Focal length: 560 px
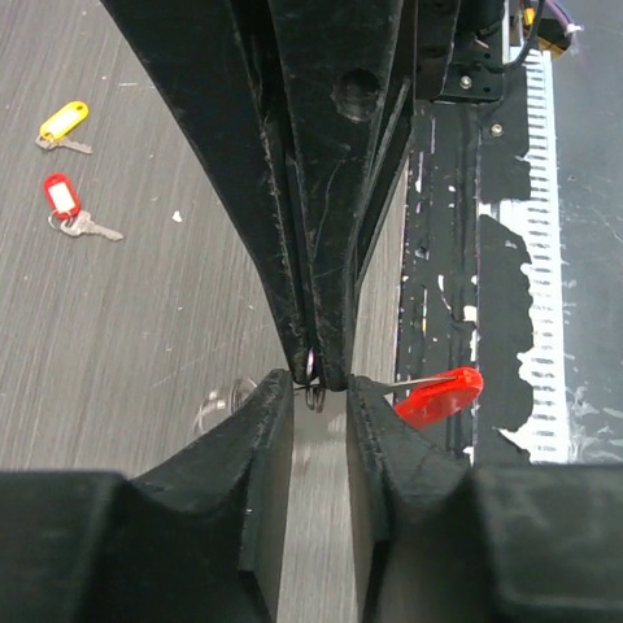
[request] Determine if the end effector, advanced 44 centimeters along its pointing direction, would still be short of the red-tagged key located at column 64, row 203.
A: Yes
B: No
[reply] B
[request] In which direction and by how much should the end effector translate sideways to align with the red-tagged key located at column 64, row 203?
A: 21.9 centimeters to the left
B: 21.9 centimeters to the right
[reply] A
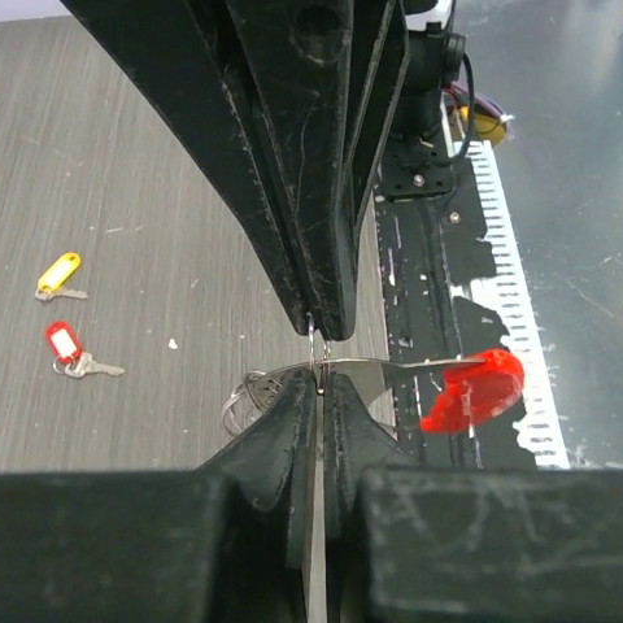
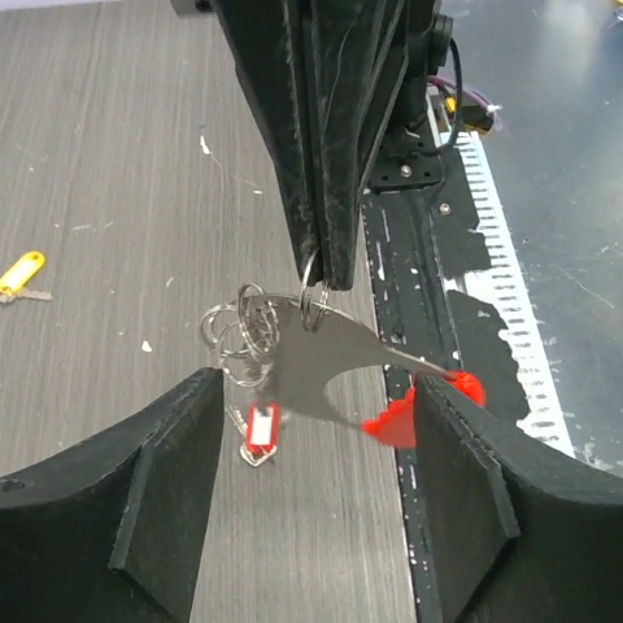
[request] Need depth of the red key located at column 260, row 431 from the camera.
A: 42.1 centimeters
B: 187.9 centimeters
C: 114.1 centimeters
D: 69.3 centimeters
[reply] A
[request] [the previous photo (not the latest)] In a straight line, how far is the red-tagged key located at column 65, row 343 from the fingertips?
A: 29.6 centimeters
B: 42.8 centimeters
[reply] B
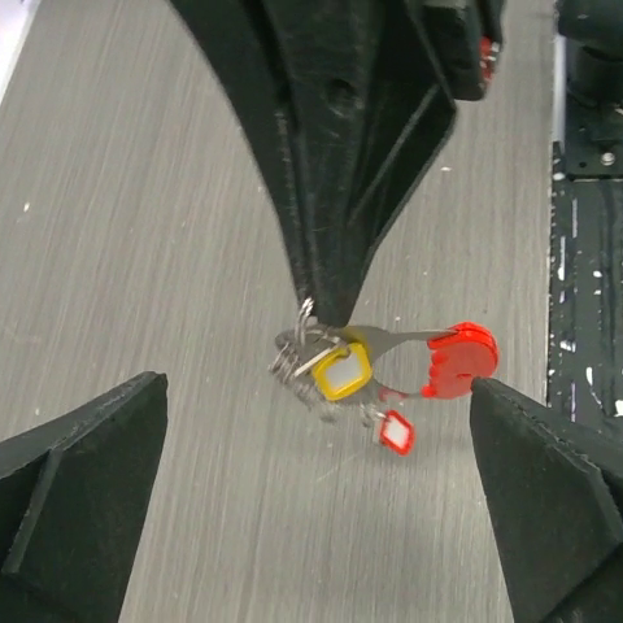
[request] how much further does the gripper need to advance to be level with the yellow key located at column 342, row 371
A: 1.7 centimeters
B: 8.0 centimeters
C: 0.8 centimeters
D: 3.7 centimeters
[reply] D
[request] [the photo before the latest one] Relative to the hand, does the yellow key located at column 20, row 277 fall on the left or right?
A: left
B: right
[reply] A
